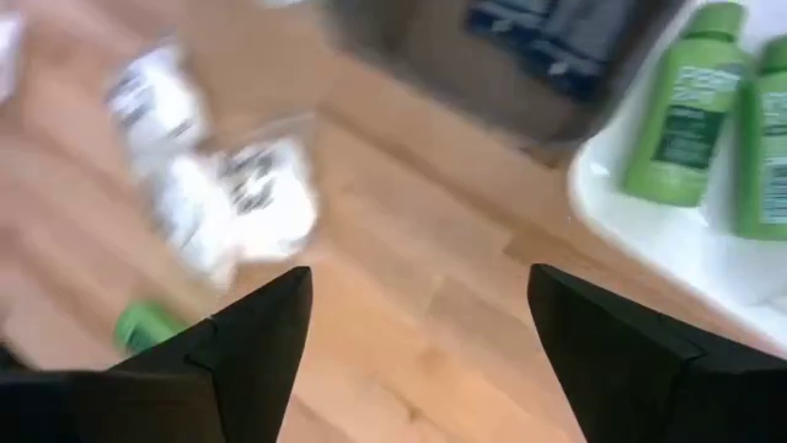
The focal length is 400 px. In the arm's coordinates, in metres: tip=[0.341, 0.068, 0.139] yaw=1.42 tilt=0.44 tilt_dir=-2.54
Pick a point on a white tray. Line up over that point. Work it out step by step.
White tray: at (640, 240)
Where the gripper would land: (482, 240)
Error right in the picture: about 0.088 m
Error up in the picture: about 0.003 m
Picture right, in the arm's axes = (cos(yaw), sin(yaw)) = (cos(1.42), sin(1.42)) = (0.150, 0.989)
Picture up, in the arm's axes = (-sin(yaw), cos(yaw)) = (-0.989, 0.150)
Move = error right * picture right + error up * picture up = 0.088 * (0.150, 0.989) + 0.003 * (-0.989, 0.150) = (0.010, 0.087) m
Target = tip + move = (0.341, 0.068) + (0.010, 0.087) = (0.351, 0.155) m
Distance to move = sqrt(0.010^2 + 0.087^2) = 0.088 m
Already lined up (within 0.02 m)? 0.088 >= 0.02, so no
